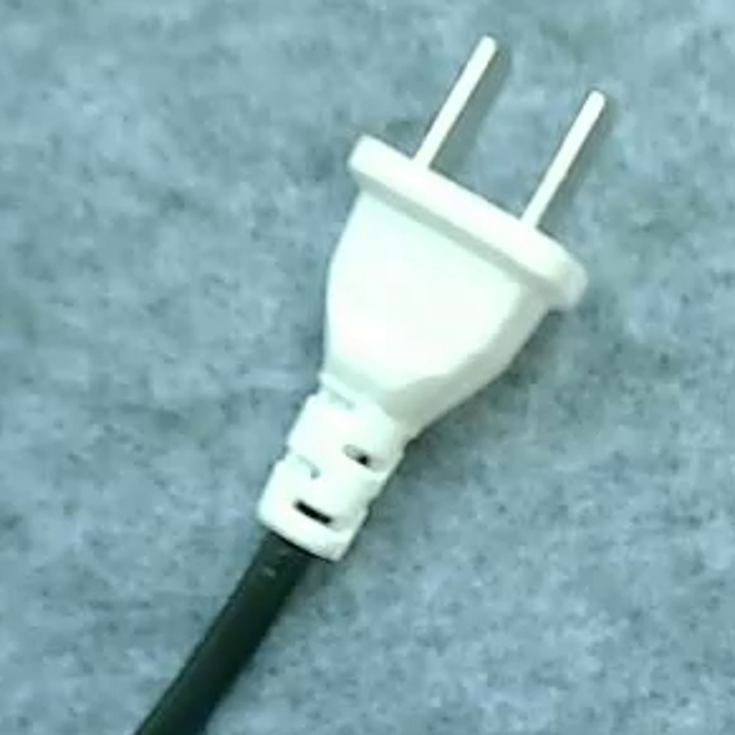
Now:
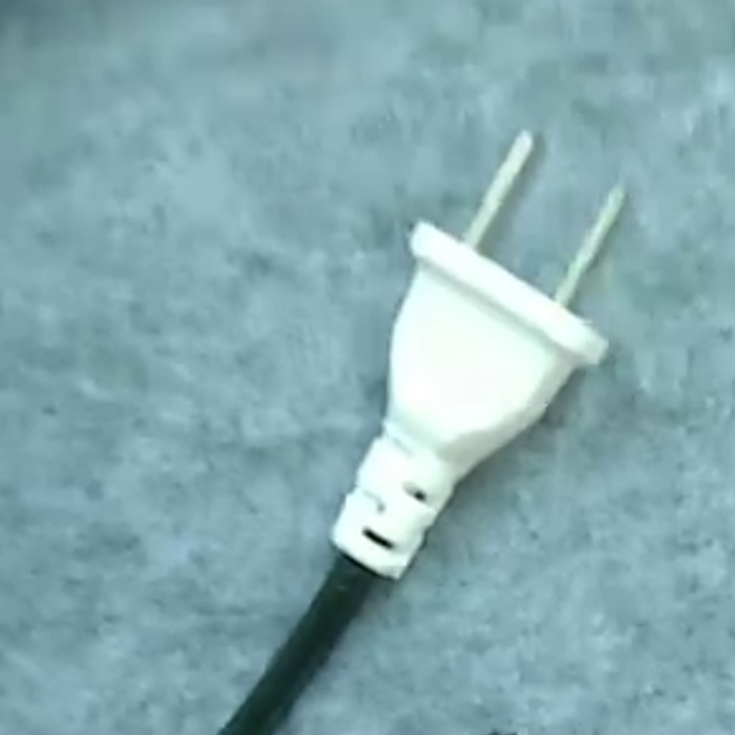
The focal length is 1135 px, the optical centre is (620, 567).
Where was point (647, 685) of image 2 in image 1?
[642, 687]
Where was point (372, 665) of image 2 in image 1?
[307, 667]
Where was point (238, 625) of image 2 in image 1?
[142, 621]
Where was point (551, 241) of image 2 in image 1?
[518, 166]
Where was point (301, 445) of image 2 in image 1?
[221, 407]
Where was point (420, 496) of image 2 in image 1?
[364, 460]
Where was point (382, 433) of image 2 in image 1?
[318, 387]
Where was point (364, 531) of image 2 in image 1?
[297, 503]
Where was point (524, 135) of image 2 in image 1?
[485, 41]
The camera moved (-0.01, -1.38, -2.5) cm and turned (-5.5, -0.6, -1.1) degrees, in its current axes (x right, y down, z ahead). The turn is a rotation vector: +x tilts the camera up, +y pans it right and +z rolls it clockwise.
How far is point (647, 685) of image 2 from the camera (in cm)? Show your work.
Same point in image 1: (642, 687)
Lens distortion: small
Without the rotation = (642, 687) rotated by (5.5, 0.6, 1.1) degrees = (652, 578)
Parallax in y = 578 − 685 = -107 px
Pixels from centre = 578 − 567 = 11 px
Depth = (focal length × move down − pixels from centre × move ahead) ÷ parallax = (1135 × (-1.38) − 11 × (-2.5)) ÷ (-107) = (-1566.3 − (-27.5)) ÷ (-107) = -1538.8 ÷ (-107) = 14.4 cm
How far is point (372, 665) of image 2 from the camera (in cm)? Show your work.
Same point in image 1: (307, 667)
Lens distortion: small
Without the rotation = (307, 667) rotated by (5.5, 0.6, 1.1) degrees = (320, 552)
Parallax in y = 552 − 665 = -113 px
Pixels from centre = 552 − 567 = -15 px
Depth = (focal length × move down − pixels from centre × move ahead) ÷ parallax = (1135 × (-1.38) − (-15) × (-2.5)) ÷ (-113) = (-1566.3 − 37.5) ÷ (-113) = -1603.8 ÷ (-113) = 14.2 cm
